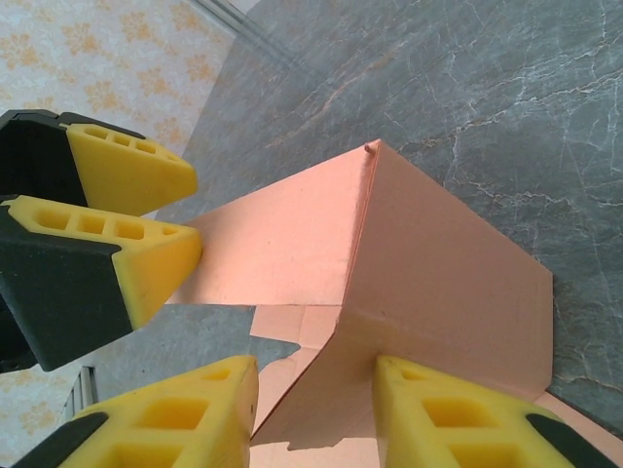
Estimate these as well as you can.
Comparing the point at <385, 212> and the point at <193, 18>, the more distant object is the point at <193, 18>.
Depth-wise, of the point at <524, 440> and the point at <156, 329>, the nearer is the point at <524, 440>.
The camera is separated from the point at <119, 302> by 130 mm.
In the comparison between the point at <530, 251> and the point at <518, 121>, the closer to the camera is the point at <530, 251>.
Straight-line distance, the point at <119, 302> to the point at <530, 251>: 157 mm.
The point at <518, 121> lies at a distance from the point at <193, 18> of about 722 mm.
